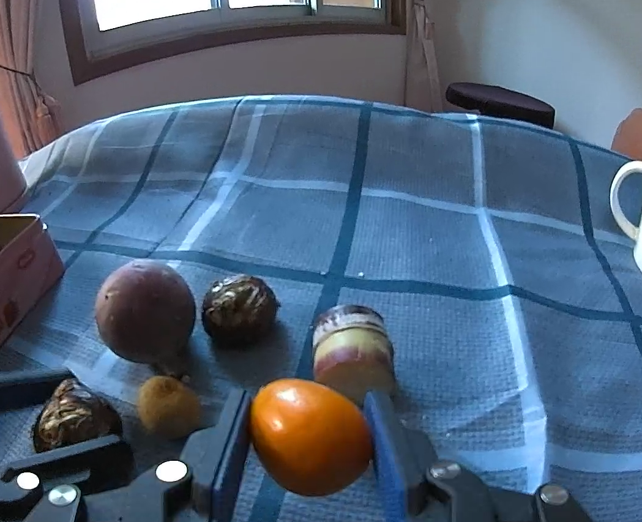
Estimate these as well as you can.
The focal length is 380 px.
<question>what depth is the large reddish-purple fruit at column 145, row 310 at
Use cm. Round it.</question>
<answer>About 14 centimetres.</answer>
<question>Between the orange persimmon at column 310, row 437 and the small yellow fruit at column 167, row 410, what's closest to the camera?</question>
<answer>The orange persimmon.</answer>
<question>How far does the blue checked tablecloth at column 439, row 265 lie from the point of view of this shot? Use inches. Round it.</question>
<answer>About 9 inches.</answer>
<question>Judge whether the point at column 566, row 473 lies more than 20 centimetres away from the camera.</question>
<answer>No.</answer>
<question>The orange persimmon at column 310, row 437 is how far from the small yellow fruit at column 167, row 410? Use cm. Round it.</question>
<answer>About 7 centimetres.</answer>
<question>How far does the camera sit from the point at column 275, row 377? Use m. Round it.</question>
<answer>About 0.16 metres.</answer>
